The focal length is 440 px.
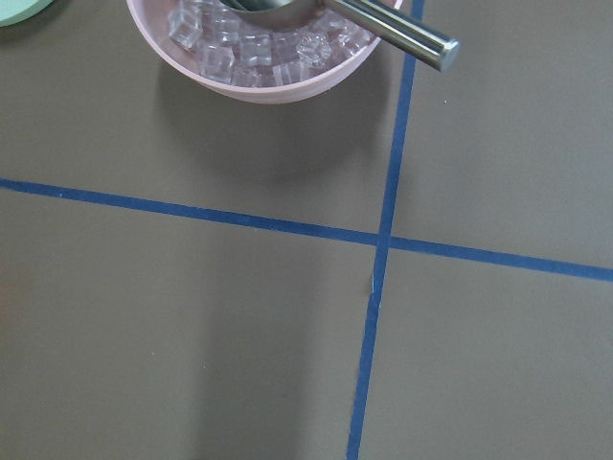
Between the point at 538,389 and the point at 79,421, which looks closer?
the point at 538,389

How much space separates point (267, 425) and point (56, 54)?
0.383 metres

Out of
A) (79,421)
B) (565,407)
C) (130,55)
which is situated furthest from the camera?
(130,55)

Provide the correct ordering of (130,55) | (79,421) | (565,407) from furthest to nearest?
(130,55) → (79,421) → (565,407)

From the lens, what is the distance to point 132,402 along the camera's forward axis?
37.5 centimetres

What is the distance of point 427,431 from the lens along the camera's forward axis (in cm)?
35.5

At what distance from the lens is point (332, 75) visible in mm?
291

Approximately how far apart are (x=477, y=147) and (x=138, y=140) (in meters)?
0.295

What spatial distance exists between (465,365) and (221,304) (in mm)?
206

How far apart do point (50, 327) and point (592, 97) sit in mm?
502

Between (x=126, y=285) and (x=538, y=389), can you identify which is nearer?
(x=538, y=389)

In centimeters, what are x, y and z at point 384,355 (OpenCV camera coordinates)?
(6.3, 10.4, 36.3)

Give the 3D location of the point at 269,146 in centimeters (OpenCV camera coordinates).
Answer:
(-3.3, -7.2, 38.5)

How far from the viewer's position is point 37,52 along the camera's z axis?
41.1 cm

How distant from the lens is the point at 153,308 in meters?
0.381

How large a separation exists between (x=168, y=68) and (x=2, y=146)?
169 millimetres

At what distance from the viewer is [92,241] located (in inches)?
15.37

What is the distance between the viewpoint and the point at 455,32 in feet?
1.252

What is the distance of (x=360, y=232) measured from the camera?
1.223ft

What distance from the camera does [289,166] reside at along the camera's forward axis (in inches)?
15.05

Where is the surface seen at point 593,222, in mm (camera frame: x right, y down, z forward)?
(232, -5, 359)

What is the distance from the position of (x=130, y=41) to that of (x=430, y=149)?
28.7cm

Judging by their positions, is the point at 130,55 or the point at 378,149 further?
the point at 130,55
